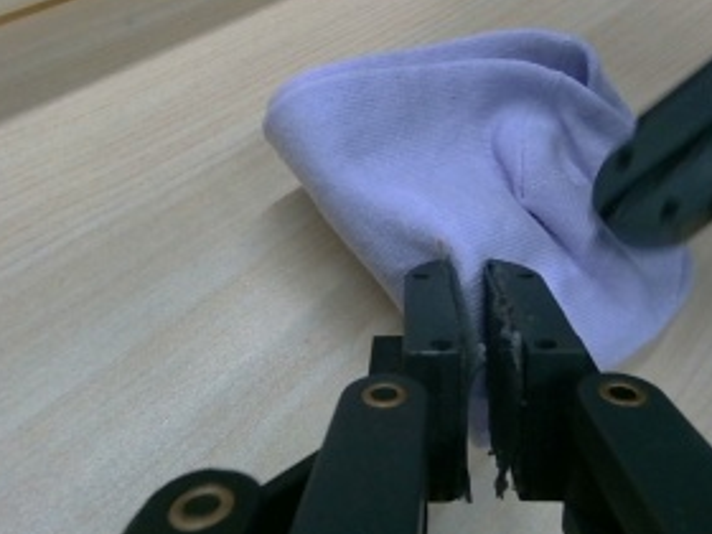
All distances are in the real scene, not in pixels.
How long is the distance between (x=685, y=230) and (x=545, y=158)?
39 mm

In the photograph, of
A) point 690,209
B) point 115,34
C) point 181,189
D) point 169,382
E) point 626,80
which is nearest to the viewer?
point 690,209

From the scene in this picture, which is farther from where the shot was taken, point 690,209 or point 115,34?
point 115,34

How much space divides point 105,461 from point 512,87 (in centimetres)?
11.5

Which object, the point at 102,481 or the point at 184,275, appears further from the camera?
the point at 184,275

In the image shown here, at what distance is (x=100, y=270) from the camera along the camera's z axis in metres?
0.128

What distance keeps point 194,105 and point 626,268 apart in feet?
0.393

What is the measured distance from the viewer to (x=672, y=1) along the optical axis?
0.222 meters

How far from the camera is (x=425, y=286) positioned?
8.8 centimetres

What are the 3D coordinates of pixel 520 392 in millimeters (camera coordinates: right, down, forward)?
(21, 16, 70)

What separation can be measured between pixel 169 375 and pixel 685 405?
0.392 feet

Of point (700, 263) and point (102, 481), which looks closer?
point (102, 481)

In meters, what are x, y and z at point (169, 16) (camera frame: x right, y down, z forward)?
(-0.055, -0.074, 0.171)

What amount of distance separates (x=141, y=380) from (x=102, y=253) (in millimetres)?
32

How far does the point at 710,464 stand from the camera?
0.049 metres

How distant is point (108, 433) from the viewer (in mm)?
111

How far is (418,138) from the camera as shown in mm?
117

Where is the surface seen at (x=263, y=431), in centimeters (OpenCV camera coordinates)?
(-1.8, 3.3, 11.4)

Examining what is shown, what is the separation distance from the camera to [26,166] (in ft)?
0.456

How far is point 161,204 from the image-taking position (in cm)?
13.8

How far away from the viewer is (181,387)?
0.383 ft

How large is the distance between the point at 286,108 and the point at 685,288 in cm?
11.4

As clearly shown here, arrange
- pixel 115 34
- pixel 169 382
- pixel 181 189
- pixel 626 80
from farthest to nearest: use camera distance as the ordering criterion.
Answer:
pixel 626 80, pixel 115 34, pixel 181 189, pixel 169 382
